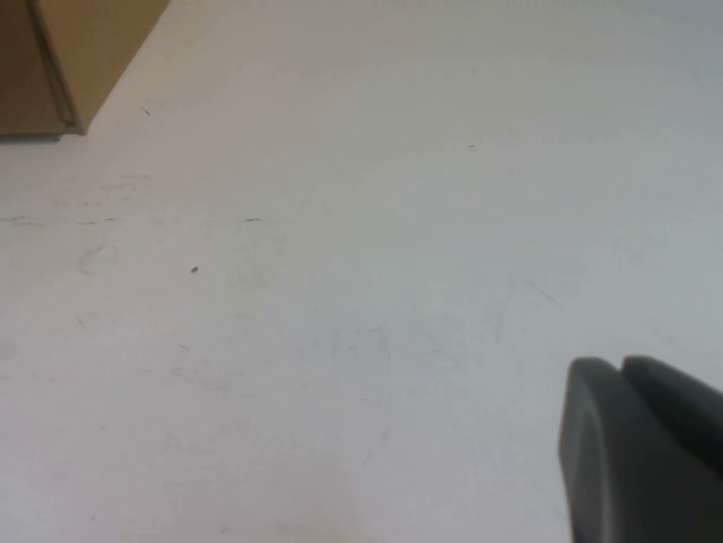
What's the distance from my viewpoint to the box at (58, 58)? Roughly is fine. 40 cm
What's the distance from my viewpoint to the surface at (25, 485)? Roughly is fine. 24 cm
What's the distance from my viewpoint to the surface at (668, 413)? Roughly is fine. 9 cm
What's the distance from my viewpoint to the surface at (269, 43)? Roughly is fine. 52 cm
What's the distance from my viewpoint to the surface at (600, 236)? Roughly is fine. 34 cm
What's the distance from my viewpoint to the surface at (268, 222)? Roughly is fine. 35 cm
